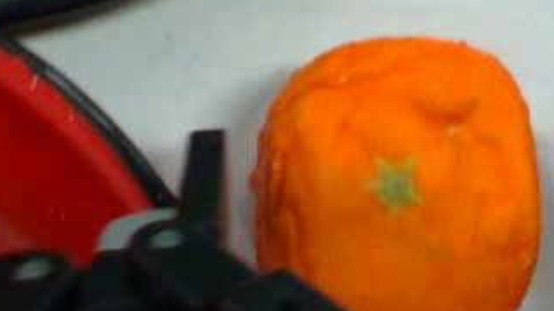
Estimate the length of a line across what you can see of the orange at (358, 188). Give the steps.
Actual span ≈ 5.8 cm
Opposite edges: (253, 194), (539, 178)
Span in pixels = sqrt((539 - 253)^2 + (194 - 178)^2) = 286 px
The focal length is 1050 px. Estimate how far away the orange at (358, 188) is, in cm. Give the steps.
Depth = focal length * actual span / span in pixels = 1050 * 5.8 / 286 = 21.3 cm
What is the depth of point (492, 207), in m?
0.20
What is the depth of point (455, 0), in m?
0.26
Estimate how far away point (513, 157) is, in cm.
21.0
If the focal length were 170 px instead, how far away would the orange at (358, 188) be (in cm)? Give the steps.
Depth = focal length * actual span / span in pixels = 170 * 5.8 / 286 = 3.4 cm
